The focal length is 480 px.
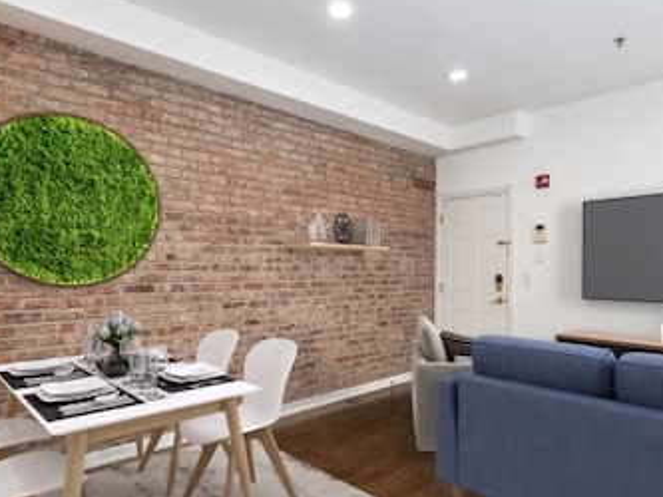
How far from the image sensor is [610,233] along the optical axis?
4003 millimetres

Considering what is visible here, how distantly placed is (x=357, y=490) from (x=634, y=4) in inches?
128

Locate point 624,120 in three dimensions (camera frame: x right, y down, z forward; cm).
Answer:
(257, -111, 407)

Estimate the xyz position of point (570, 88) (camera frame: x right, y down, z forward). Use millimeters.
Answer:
(2091, -1381, 4097)

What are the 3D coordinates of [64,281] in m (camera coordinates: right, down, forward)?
(-1.58, 0.21, 2.95)

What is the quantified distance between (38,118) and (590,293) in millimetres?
4306

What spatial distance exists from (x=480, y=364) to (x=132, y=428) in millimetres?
1580

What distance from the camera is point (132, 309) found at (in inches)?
127

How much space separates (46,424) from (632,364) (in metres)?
2.18

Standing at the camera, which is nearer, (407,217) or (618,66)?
(618,66)

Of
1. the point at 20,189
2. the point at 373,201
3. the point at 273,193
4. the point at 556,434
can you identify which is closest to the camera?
the point at 556,434

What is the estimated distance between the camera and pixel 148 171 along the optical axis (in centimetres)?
329

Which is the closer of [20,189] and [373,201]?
[20,189]

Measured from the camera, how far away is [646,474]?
1689 millimetres

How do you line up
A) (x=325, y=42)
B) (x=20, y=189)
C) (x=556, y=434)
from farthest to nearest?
1. (x=325, y=42)
2. (x=20, y=189)
3. (x=556, y=434)

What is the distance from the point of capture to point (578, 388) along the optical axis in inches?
77.1

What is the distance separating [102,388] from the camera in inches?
81.4

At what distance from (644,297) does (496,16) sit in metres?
2.55

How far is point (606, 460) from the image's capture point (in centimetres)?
179

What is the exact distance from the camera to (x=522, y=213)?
474 cm

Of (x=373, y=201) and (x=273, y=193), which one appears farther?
(x=373, y=201)

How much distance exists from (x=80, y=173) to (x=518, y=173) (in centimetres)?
388

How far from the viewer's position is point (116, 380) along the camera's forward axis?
7.41ft
